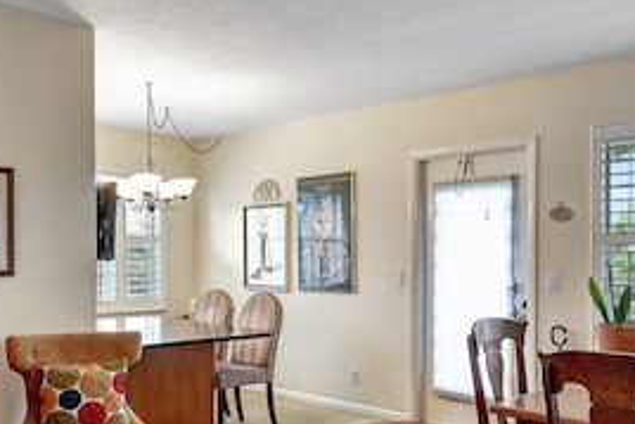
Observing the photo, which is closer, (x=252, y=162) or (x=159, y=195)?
(x=159, y=195)

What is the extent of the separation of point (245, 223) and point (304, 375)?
151 centimetres

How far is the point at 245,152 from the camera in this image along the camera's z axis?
6557 mm

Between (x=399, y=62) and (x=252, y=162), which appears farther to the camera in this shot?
(x=252, y=162)

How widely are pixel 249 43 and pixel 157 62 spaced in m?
0.71

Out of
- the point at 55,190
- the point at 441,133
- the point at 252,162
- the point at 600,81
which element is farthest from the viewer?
the point at 252,162

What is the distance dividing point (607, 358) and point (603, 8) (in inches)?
83.0

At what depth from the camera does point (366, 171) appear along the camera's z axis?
5590mm

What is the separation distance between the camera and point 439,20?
359cm

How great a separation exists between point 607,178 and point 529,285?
0.84m

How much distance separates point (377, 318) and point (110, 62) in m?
2.68

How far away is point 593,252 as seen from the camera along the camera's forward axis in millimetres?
4203

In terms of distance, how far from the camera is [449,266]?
5.12 m

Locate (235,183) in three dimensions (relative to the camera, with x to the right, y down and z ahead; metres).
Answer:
(-0.75, -0.25, 6.63)

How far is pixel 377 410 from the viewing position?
17.6 feet

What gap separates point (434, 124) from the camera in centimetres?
517

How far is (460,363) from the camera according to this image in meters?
5.01

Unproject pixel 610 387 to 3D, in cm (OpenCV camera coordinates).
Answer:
(82, 49, 188)

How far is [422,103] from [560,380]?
11.5 ft

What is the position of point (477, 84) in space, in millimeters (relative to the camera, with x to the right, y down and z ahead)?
(1111, -867, 4837)

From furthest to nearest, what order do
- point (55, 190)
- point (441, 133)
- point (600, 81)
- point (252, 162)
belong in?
point (252, 162)
point (441, 133)
point (600, 81)
point (55, 190)

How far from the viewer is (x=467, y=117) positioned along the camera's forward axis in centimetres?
496

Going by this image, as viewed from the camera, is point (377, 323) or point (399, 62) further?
point (377, 323)
